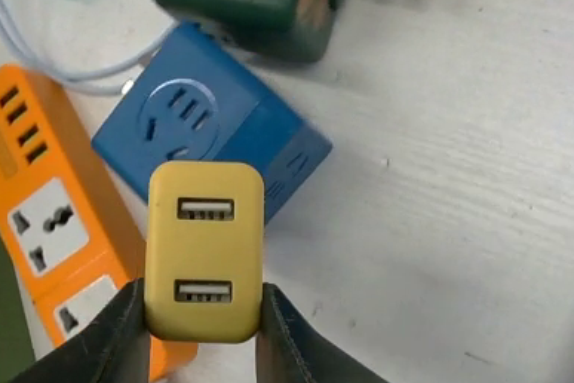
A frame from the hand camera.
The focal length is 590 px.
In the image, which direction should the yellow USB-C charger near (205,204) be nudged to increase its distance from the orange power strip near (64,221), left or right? right
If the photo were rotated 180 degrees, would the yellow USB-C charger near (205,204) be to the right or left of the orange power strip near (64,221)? left
